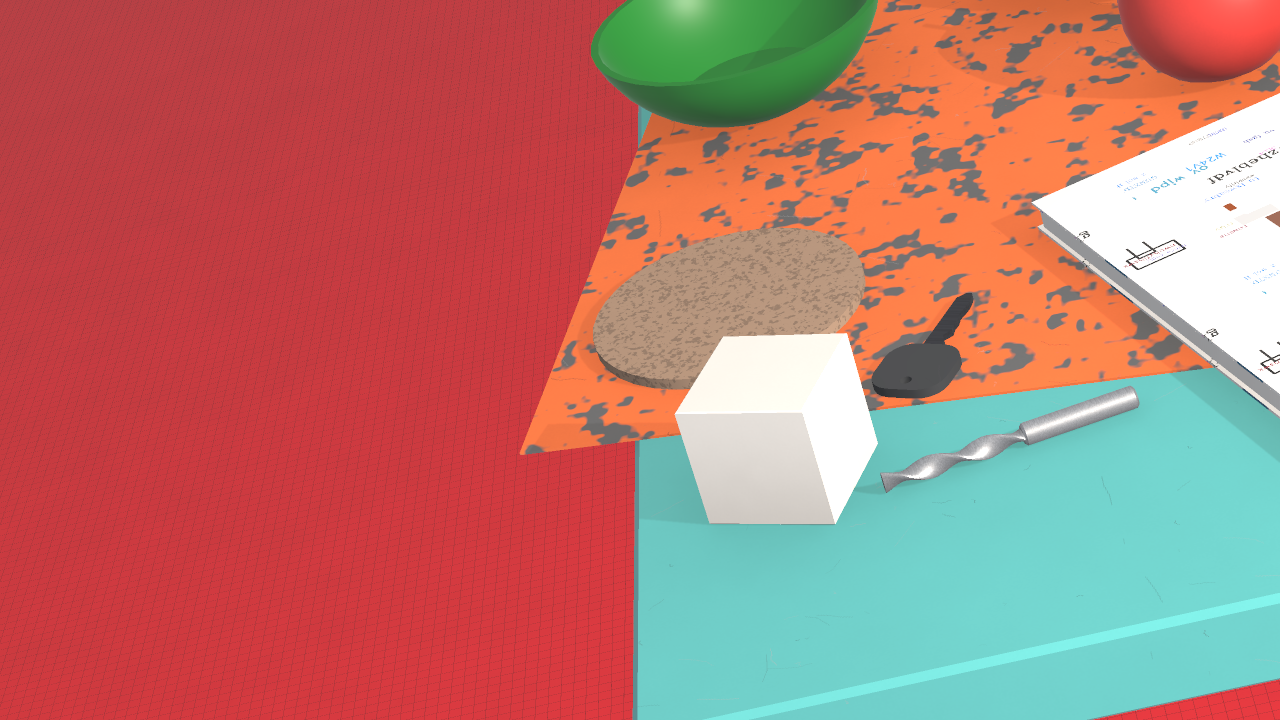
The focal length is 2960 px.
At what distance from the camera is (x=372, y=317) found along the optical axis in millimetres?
2545

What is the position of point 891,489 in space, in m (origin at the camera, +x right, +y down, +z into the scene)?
(0.076, 0.039, 0.900)

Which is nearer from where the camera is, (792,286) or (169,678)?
(792,286)

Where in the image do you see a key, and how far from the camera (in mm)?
[923, 360], 950 mm

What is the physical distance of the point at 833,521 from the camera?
89.1 cm

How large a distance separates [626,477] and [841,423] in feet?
4.330

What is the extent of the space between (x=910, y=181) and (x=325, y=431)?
1.387 m

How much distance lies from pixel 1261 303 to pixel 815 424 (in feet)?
0.481

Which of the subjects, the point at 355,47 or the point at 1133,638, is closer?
the point at 1133,638

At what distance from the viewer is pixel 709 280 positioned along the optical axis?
3.388 feet

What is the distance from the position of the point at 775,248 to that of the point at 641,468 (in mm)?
125

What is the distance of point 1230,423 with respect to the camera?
0.881 meters

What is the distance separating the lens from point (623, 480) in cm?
221.1

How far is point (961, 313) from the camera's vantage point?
0.970 metres

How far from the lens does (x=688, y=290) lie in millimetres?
1031

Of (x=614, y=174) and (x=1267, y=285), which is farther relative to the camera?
(x=614, y=174)

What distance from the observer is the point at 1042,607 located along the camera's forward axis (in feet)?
2.721

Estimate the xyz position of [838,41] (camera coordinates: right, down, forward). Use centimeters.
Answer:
(7.4, -11.9, 110.2)
